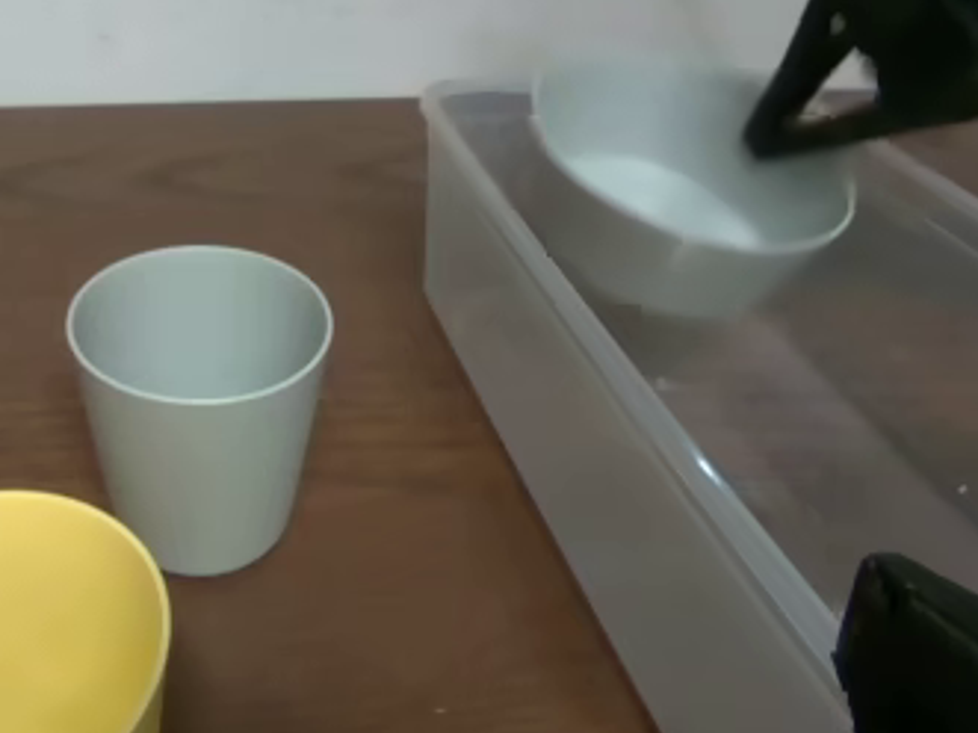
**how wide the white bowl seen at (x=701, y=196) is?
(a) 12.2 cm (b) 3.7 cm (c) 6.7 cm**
a

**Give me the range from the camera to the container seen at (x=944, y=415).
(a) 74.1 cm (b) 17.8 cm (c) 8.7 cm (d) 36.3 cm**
d

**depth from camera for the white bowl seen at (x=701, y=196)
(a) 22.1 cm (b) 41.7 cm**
b

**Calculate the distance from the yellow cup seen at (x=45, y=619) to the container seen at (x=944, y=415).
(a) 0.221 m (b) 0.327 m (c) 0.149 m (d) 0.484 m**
b

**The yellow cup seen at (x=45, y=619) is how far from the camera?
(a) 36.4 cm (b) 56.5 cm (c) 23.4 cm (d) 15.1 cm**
c

